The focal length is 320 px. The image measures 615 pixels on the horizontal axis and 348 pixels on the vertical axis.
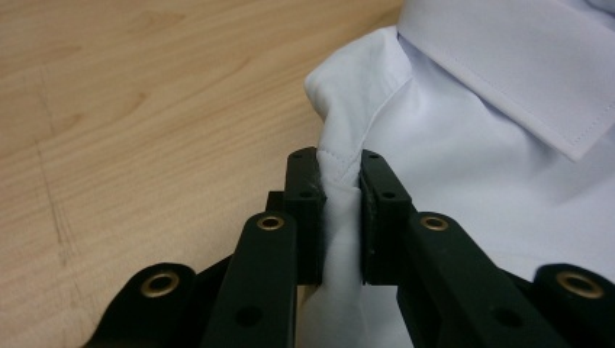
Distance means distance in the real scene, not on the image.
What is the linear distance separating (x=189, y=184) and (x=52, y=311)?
66 millimetres

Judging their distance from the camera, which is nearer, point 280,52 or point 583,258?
point 583,258

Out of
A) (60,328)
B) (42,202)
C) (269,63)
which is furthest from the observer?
(269,63)

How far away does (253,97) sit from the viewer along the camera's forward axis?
17.5 cm

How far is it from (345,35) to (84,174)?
0.17m

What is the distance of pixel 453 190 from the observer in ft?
0.39

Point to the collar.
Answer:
(522,80)

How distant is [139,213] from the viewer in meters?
0.13

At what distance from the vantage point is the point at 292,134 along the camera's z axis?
0.535ft

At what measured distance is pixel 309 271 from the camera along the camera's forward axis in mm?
80

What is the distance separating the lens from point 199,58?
19.0cm

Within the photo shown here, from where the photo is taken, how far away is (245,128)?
163 millimetres

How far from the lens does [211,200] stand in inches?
5.49

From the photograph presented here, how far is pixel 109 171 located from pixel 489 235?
0.17 meters

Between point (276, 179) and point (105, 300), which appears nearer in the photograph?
point (105, 300)

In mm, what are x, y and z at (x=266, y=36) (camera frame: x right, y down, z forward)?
(-26, -90, 206)

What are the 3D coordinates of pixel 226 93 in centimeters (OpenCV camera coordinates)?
(-4.4, -4.5, 17.6)

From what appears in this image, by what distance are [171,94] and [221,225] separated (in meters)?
0.09
